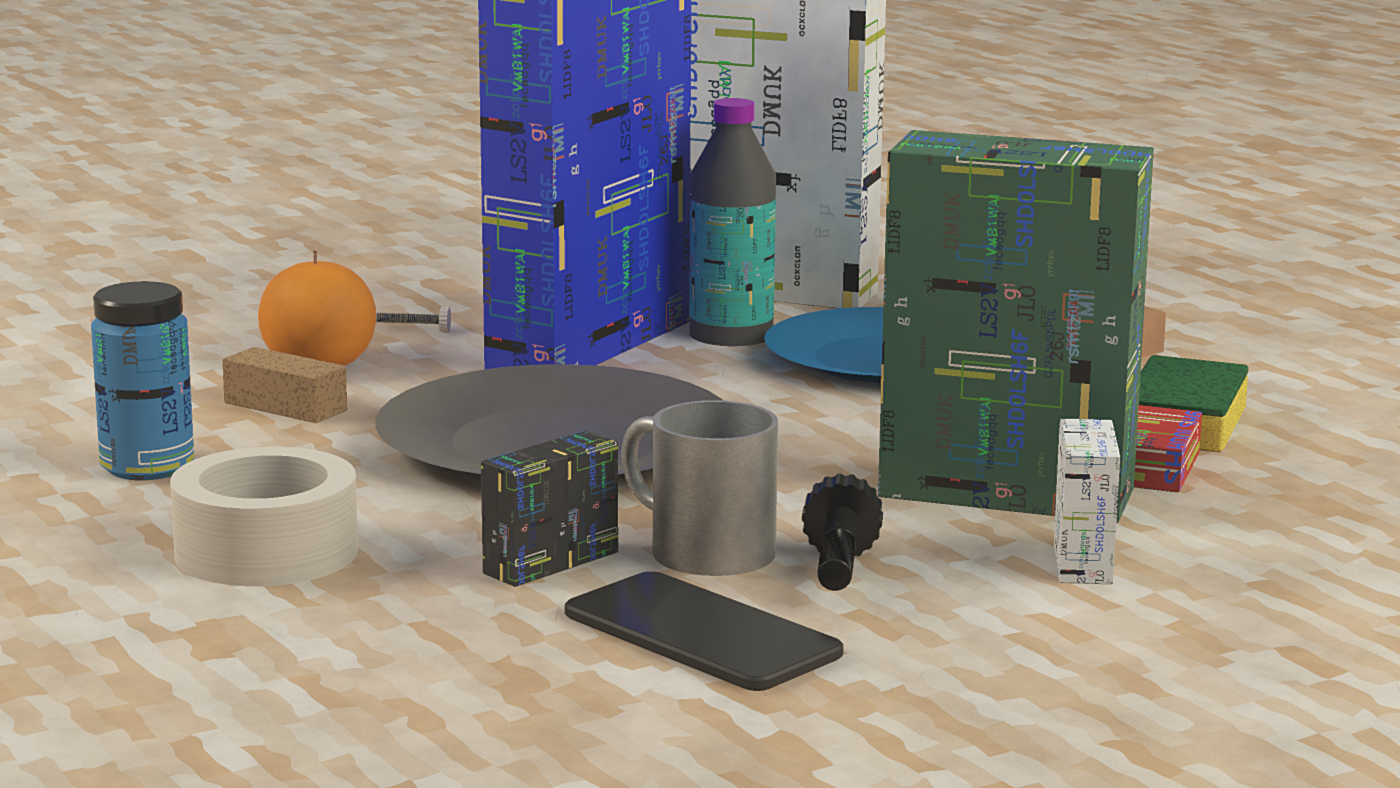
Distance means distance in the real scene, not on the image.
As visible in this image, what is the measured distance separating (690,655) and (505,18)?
1.929 feet

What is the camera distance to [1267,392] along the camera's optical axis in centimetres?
197.2

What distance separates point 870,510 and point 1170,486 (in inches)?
9.26

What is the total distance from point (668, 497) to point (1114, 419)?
284mm

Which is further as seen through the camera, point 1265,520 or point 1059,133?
point 1059,133

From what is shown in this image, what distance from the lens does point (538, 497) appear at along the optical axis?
5.275 feet

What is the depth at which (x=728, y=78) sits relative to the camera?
214.0 cm

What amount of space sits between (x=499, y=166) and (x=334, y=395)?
200 millimetres

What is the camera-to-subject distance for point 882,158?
8.700 feet

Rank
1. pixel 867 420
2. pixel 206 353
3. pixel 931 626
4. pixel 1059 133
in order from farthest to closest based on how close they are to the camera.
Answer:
pixel 1059 133, pixel 206 353, pixel 867 420, pixel 931 626

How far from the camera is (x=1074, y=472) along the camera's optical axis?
160.3cm

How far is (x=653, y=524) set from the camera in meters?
1.65

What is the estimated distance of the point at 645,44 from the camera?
2.00m

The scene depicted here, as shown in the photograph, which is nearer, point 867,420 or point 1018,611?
point 1018,611

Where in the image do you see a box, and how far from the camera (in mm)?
(1086,501), 1607 mm

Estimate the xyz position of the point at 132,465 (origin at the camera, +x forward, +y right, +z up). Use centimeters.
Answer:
(177.0, -36.1, -4.5)

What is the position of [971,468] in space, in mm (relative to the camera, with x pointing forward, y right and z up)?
(1736, 169, -46)

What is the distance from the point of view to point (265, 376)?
1903 millimetres
